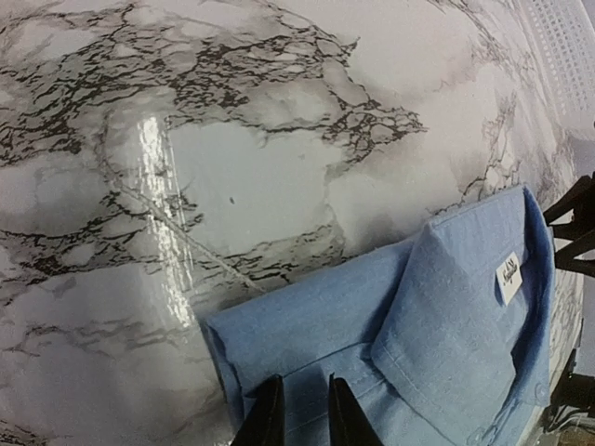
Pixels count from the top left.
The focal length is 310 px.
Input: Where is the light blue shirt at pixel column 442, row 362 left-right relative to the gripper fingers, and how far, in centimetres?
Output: 5.1 centimetres right.
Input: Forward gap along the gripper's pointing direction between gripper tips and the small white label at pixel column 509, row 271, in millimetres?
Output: 49 millimetres.
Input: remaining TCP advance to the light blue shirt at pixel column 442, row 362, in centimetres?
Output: 0.9 centimetres.
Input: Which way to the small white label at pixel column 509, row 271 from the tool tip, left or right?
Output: Right.
